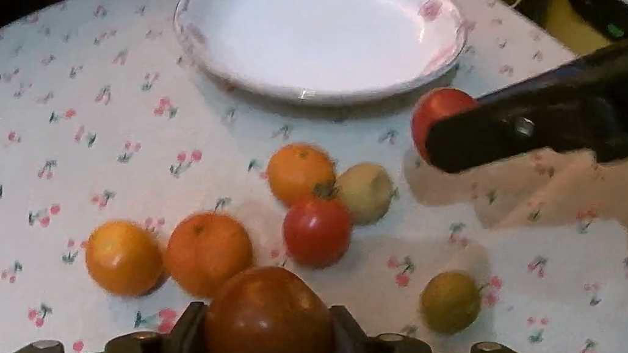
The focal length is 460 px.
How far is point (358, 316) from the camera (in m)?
0.180
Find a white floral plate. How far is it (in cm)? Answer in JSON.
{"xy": [312, 25], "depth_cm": 28.9}
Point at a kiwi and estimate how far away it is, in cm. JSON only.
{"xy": [451, 298], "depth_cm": 16.0}
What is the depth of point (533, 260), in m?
0.189
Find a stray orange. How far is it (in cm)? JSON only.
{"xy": [210, 249], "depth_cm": 17.2}
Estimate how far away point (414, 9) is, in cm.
28.4
